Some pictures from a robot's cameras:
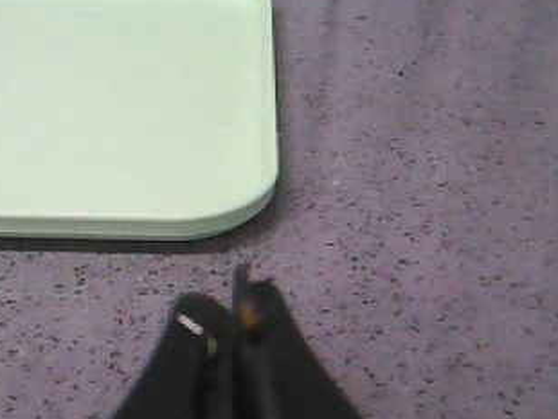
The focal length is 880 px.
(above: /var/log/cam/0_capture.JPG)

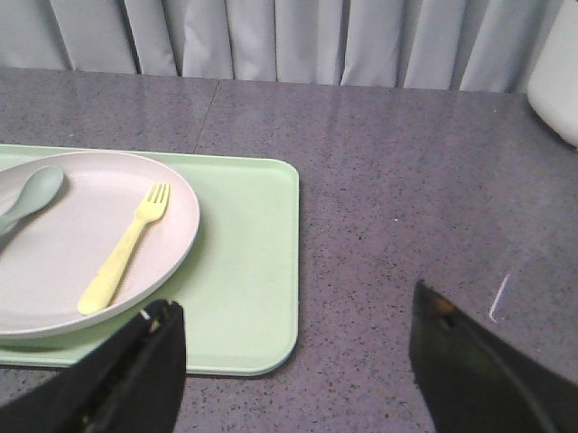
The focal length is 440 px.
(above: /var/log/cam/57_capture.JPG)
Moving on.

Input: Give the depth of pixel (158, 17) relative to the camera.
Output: ~25.9 inches
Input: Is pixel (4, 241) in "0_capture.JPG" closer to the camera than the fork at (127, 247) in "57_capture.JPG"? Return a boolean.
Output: True
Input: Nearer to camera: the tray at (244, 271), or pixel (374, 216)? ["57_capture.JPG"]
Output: The tray at (244, 271)
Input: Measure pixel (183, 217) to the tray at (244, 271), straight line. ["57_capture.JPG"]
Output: ~3.4 inches
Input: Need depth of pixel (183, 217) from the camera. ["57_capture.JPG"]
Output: ~16.7 inches
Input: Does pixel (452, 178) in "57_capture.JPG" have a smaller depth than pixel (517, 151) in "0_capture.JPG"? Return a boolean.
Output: False
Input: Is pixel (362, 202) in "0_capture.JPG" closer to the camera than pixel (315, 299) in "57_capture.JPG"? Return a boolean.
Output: True
